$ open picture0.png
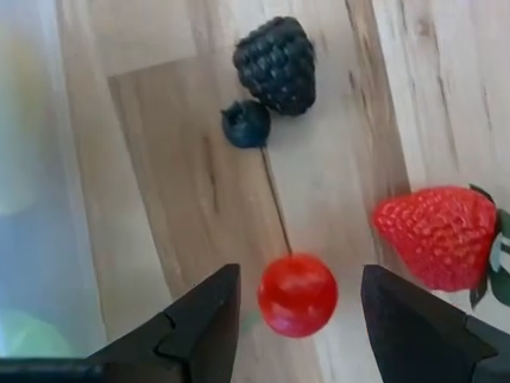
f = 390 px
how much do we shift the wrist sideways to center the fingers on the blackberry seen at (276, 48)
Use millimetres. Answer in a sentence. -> The sideways correction needed to align the end effector with the blackberry seen at (276, 48) is 10 mm left.
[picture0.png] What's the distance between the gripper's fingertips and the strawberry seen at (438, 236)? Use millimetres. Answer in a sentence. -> Measured at the fingertips, my distance to the strawberry seen at (438, 236) is 38 mm.
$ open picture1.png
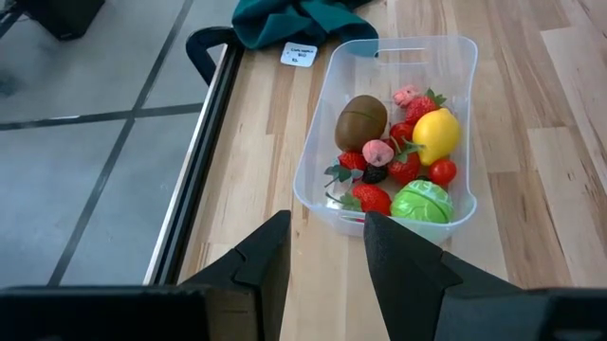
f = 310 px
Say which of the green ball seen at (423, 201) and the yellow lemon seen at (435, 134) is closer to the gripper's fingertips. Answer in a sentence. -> Comparing distances from the fingertips to the green ball seen at (423, 201) and to the yellow lemon seen at (435, 134), the shorter one belongs to the green ball.
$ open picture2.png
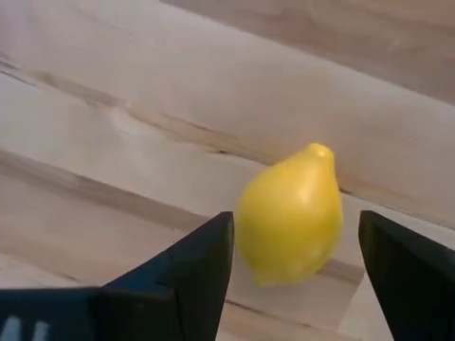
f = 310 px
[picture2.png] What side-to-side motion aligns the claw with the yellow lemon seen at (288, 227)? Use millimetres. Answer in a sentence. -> I need to move sideways to line up with the yellow lemon seen at (288, 227), and the move is 2 mm left.
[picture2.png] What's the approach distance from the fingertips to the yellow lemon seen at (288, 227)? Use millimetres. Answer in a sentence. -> The forward offset of the yellow lemon seen at (288, 227) from the gripper's fingertips along the tool axis is 7 mm.
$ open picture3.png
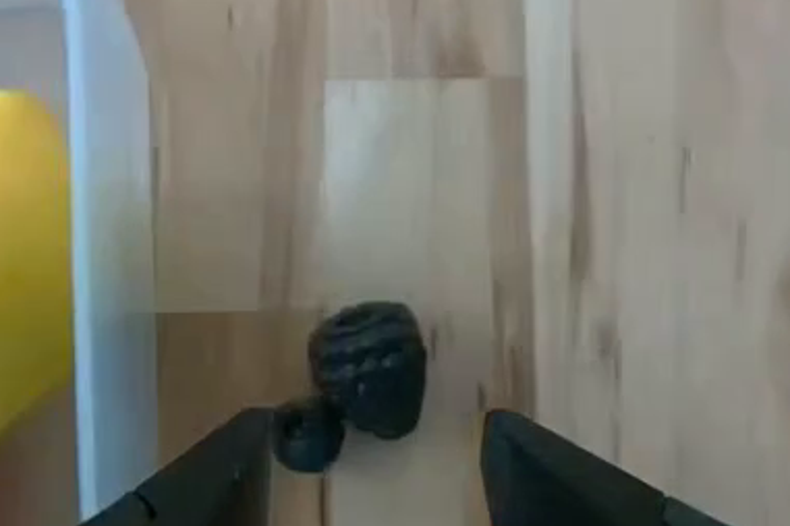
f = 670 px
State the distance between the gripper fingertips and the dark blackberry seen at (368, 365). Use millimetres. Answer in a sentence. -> The Euclidean distance from the gripper fingertips to the dark blackberry seen at (368, 365) is 17 mm.
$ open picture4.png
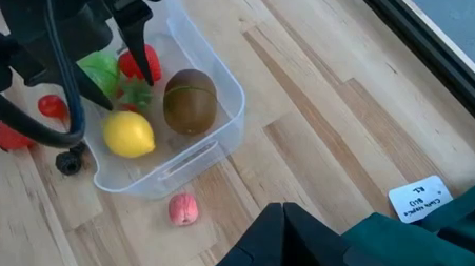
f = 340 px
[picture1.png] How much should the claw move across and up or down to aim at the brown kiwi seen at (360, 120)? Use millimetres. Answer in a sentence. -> To line the gripper up with the brown kiwi seen at (360, 120), it should move 45 mm right and 0 mm up.
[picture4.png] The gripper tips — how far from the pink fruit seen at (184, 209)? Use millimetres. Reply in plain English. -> Straight-line range from the fingertips to the pink fruit seen at (184, 209): 232 mm.
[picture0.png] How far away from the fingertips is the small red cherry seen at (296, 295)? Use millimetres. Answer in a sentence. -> The Euclidean distance from the gripper fingertips to the small red cherry seen at (296, 295) is 5 mm.
